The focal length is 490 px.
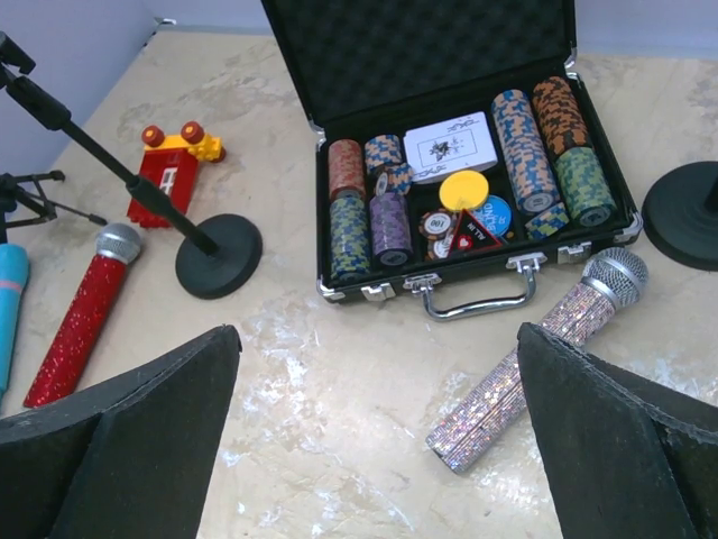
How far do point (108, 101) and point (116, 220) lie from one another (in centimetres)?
27.7

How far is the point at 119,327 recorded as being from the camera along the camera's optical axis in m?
0.59

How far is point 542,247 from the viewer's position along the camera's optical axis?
0.42m

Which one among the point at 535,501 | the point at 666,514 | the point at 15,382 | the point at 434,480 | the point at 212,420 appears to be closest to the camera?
the point at 666,514

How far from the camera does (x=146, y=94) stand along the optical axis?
80.7 cm

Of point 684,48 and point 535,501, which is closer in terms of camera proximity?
point 535,501

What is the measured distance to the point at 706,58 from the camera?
1.659 ft

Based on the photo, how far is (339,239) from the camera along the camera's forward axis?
0.49m

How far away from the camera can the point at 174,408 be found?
0.334 ft

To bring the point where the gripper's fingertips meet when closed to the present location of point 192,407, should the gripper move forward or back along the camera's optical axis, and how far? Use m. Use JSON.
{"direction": "back", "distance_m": 0.036}

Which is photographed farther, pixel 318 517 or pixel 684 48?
pixel 684 48

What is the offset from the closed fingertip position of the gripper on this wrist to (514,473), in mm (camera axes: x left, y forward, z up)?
(-120, 233, -135)

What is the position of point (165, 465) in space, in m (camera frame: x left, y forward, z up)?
(0.038, 0.098, -0.039)

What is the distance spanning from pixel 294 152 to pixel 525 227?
1.045 ft

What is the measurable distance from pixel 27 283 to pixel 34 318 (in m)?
0.07

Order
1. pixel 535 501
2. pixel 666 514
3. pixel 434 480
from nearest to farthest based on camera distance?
pixel 666 514
pixel 535 501
pixel 434 480

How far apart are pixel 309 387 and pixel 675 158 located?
16.65 inches

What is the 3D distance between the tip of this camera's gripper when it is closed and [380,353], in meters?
0.32

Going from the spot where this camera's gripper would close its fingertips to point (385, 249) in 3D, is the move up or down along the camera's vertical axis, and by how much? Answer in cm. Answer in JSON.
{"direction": "up", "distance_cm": 4.7}

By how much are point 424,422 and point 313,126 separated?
1.159 feet

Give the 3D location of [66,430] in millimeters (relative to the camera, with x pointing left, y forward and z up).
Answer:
(41, 69, -23)

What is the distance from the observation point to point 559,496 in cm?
11.3

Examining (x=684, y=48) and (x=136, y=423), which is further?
(x=684, y=48)

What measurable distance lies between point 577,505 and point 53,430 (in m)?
0.10

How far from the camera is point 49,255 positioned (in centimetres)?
69.1

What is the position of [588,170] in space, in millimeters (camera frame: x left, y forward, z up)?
(-208, 432, 90)

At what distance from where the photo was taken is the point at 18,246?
0.68 m
